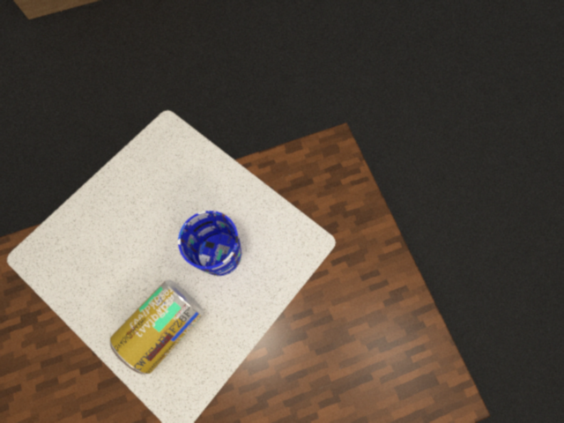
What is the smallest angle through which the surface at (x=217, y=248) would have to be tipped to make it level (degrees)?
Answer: ~0°
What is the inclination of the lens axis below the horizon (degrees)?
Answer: ~71°
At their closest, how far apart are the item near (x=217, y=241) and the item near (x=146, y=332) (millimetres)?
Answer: ~37 millimeters
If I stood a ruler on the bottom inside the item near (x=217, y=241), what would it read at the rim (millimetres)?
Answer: ~93 millimeters
